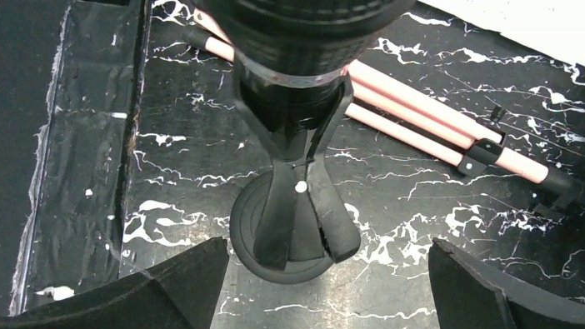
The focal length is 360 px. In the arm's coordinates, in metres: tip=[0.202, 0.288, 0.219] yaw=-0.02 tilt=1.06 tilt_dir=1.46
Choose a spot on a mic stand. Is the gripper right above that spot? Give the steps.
Mic stand: at (295, 235)
Where the gripper would land: (325, 246)
Offset right in the image ≈ -0.012 m
Offset up in the image ≈ 0.003 m
Image right, in the arm's axes = (cos(yaw), sin(yaw)) = (cos(-0.02), sin(-0.02)) = (1.000, -0.020)
Image up, in the arm's axes = (-sin(yaw), cos(yaw)) = (0.020, 1.000)
Move = offset right × image right + offset up × image up = -0.012 × (1.000, -0.020) + 0.003 × (0.020, 1.000) = (-0.012, 0.003) m
Target = tip + move = (0.202, 0.288) + (-0.012, 0.003) = (0.190, 0.291) m
Length of the move = √((-0.012)² + 0.003²) = 0.012 m
Lined up (within 0.02 m)? 0.012 < 0.02, so yes
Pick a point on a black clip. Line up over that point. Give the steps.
Black clip: at (484, 152)
Where the gripper would land: (325, 246)
Offset right in the image ≈ 0.175 m
Offset up in the image ≈ 0.102 m
Image right, in the arm's axes = (cos(yaw), sin(yaw)) = (cos(-0.02), sin(-0.02)) = (1.000, -0.020)
Image up, in the arm's axes = (-sin(yaw), cos(yaw)) = (0.020, 1.000)
Move = offset right × image right + offset up × image up = 0.175 × (1.000, -0.020) + 0.102 × (0.020, 1.000) = (0.177, 0.098) m
Target = tip + move = (0.202, 0.288) + (0.177, 0.098) = (0.379, 0.386) m
Length of the move = √(0.177² + 0.098²) = 0.202 m
Lined up to begin with (within 0.02 m)? 0.202 ≥ 0.02, so no
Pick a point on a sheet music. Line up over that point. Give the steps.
Sheet music: at (550, 25)
Where the gripper would land: (325, 246)
Offset right in the image ≈ 0.292 m
Offset up in the image ≈ 0.273 m
Image right, in the arm's axes = (cos(yaw), sin(yaw)) = (cos(-0.02), sin(-0.02)) = (1.000, -0.020)
Image up, in the arm's axes = (-sin(yaw), cos(yaw)) = (0.020, 1.000)
Move = offset right × image right + offset up × image up = 0.292 × (1.000, -0.020) + 0.273 × (0.020, 1.000) = (0.297, 0.267) m
Target = tip + move = (0.202, 0.288) + (0.297, 0.267) = (0.499, 0.555) m
Length of the move = √(0.297² + 0.267²) = 0.399 m
Lined up to begin with (within 0.02 m)? 0.399 ≥ 0.02, so no
